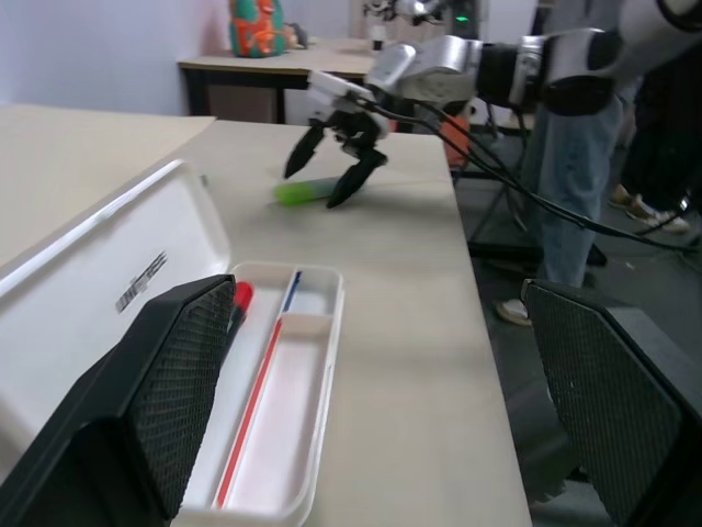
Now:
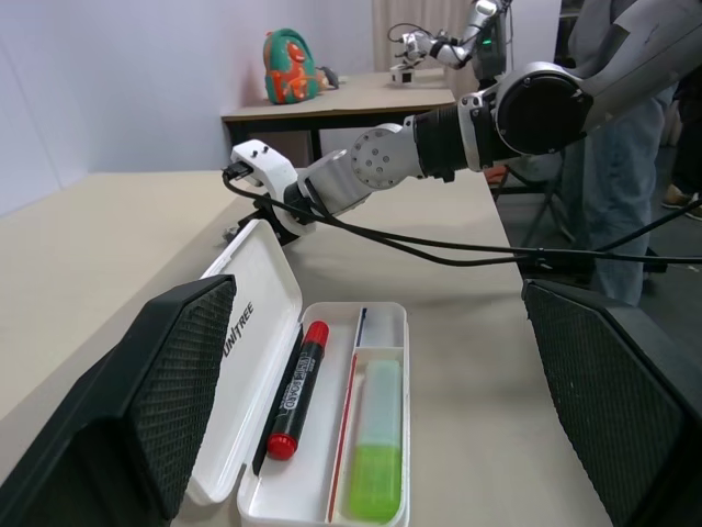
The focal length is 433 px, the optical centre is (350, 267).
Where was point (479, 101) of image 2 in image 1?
moved
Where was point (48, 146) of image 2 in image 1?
out of view
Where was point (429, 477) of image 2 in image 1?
[343, 456]
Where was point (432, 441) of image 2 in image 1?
[352, 419]
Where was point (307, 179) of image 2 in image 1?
moved
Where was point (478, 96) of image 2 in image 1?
moved
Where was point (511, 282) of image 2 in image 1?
[457, 258]
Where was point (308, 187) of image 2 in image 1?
moved
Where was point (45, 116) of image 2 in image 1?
out of view
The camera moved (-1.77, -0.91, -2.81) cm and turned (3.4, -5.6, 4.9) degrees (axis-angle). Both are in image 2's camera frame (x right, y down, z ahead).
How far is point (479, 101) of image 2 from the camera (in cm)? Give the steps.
In image 1: it moved, so can't triangulate
Estimated depth ≈ 33.7 cm
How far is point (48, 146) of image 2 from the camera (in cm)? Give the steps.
In image 1: out of view, so can't triangulate
Estimated depth ≈ 76.9 cm
